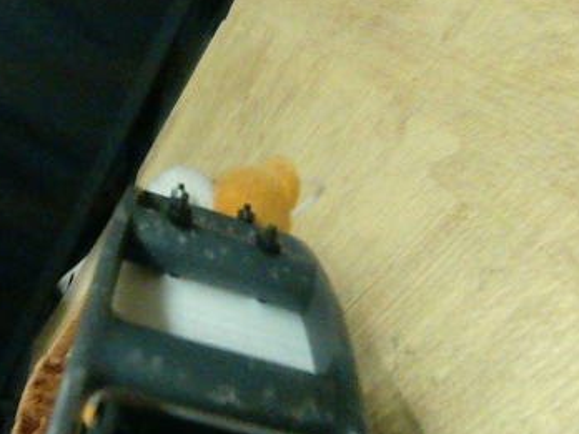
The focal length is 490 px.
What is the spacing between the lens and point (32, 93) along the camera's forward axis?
0.486 m

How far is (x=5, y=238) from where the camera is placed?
1.726ft

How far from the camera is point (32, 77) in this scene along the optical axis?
48.0cm

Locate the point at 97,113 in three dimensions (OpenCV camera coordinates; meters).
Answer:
(-0.204, -0.109, 0.525)

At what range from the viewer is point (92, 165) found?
1.784ft

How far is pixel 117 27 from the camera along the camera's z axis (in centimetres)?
50.3

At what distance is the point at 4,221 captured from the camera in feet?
1.702

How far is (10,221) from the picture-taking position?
1.714 feet

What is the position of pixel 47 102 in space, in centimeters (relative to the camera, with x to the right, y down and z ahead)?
(-24.7, -11.7, 49.6)

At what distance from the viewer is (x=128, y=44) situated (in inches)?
20.26

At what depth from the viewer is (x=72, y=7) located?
476 mm
